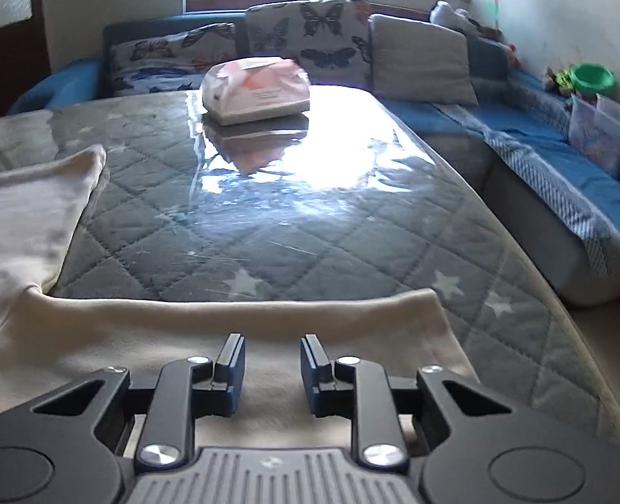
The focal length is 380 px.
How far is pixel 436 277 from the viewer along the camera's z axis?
230mm

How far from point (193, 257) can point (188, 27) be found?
1.827 meters

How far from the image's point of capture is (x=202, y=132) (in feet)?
1.269

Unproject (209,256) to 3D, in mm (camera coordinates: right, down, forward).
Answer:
(-62, 3, 228)

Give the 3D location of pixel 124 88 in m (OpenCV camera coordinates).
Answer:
(-0.796, -0.720, 1.409)

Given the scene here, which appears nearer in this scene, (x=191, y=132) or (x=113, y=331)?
(x=113, y=331)

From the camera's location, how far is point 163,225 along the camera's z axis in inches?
9.79

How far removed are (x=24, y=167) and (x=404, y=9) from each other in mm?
2726

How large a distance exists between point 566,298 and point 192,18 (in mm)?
2060

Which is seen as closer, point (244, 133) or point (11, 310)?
point (11, 310)

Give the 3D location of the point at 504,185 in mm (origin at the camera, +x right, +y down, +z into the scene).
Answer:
(835, -277, 1454)

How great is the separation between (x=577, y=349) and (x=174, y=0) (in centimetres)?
213.6

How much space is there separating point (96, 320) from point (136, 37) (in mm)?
1910

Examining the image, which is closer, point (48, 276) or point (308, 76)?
point (48, 276)

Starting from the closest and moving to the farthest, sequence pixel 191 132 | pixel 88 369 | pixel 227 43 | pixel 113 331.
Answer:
pixel 88 369 < pixel 113 331 < pixel 191 132 < pixel 227 43

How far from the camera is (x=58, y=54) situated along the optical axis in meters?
1.542

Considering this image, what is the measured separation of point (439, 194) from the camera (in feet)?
1.030

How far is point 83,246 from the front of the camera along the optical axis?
224 millimetres

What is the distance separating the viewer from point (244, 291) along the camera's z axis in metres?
0.207

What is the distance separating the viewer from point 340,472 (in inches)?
2.02

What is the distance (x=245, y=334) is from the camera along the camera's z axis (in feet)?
0.571

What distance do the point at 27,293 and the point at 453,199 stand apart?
1.049ft

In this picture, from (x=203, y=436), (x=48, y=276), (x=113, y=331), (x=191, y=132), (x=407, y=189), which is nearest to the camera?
(x=203, y=436)
